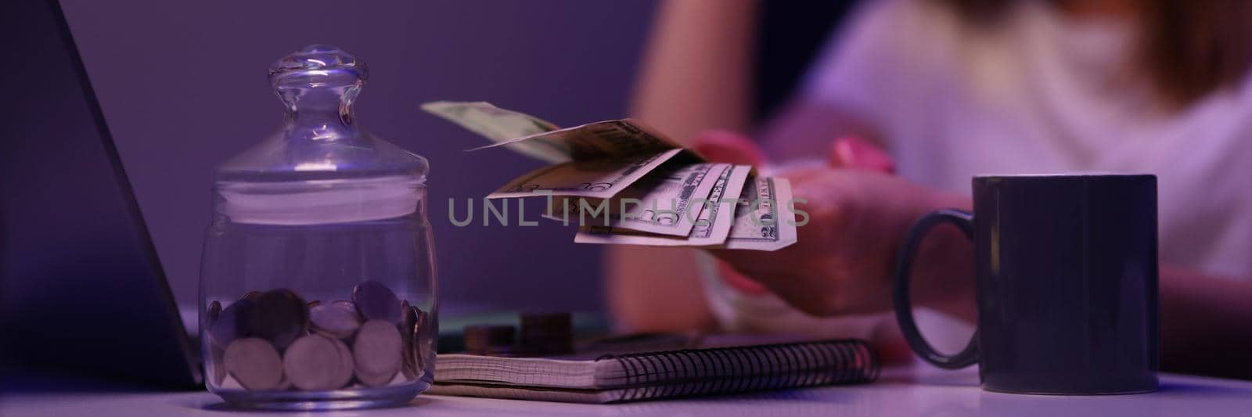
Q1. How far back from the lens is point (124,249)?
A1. Roughly 79cm.

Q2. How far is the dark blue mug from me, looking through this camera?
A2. Roughly 76cm.

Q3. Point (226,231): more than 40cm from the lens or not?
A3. Yes.

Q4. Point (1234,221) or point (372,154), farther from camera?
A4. Point (1234,221).

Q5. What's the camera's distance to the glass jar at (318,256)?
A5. Roughly 75cm.

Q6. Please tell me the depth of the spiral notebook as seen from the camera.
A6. Roughly 75cm.

